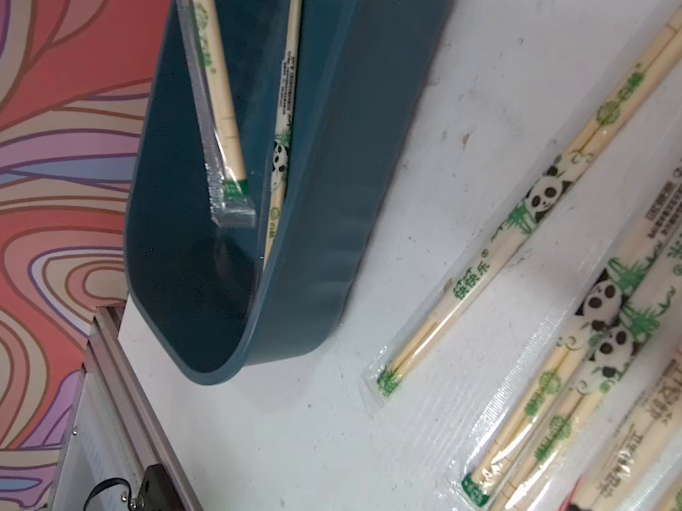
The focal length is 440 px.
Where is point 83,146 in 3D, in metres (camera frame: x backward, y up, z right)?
(-0.438, 0.091, -0.232)

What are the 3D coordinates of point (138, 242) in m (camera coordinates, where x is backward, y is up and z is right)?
(-0.304, 0.007, -0.130)

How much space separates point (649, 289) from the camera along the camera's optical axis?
0.138m

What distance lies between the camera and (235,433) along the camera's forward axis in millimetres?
305

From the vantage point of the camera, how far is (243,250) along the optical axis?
0.312 m

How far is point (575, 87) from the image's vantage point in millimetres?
167

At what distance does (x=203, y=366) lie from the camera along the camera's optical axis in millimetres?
225

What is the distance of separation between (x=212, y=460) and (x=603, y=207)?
295 millimetres

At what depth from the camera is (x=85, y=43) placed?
0.410 meters

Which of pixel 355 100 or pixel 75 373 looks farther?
pixel 75 373

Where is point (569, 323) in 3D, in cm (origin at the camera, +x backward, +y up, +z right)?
(-15.5, -2.4, 8.5)

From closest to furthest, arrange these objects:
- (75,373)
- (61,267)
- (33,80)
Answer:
(33,80) → (61,267) → (75,373)

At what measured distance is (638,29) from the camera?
15.3 centimetres

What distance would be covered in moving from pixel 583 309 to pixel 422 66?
12.5 cm

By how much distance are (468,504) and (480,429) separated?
3.0 cm

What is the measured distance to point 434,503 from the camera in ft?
0.621

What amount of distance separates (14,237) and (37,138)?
90 millimetres

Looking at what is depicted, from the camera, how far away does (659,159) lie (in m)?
0.142

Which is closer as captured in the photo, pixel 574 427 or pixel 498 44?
pixel 574 427

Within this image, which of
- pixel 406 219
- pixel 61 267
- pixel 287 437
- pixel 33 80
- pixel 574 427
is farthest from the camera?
pixel 61 267

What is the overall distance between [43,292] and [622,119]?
515 millimetres

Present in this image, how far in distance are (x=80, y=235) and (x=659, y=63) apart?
19.30 inches

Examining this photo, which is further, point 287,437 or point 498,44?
point 287,437
